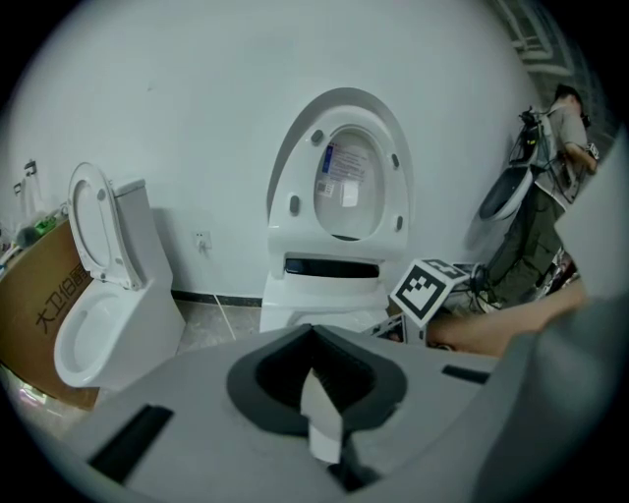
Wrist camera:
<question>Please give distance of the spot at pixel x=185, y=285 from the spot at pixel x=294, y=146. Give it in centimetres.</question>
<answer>around 86.0 centimeters</answer>
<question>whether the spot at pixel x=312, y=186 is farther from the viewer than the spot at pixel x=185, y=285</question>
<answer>no</answer>
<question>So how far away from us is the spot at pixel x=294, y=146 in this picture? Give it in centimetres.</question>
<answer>around 30.5 centimeters</answer>
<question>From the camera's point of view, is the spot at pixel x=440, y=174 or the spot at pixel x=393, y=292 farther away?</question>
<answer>the spot at pixel x=440, y=174</answer>
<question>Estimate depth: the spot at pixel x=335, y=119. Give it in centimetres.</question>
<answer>around 30.6 centimeters</answer>
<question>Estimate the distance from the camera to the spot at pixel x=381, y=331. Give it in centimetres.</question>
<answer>around 20.9 centimeters</answer>
